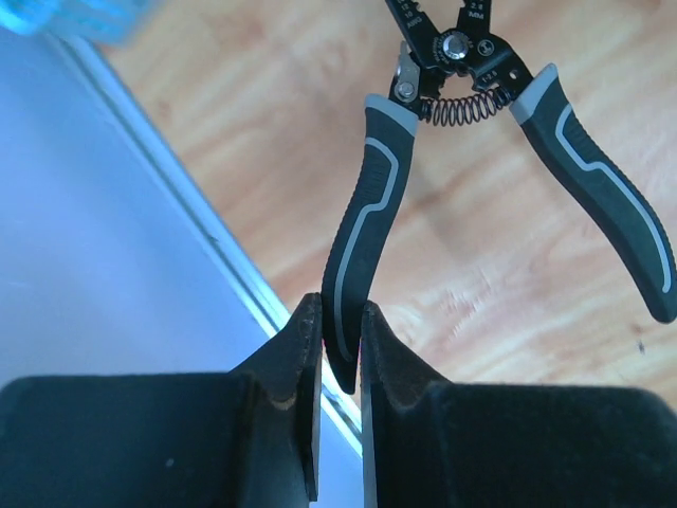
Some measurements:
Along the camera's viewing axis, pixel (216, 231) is 14.0 inches out.
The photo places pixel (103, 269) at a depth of 11.3 inches.
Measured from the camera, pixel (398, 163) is 6.0 inches away.
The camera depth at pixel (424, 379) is 3.2 inches.
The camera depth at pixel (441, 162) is 11.6 inches.
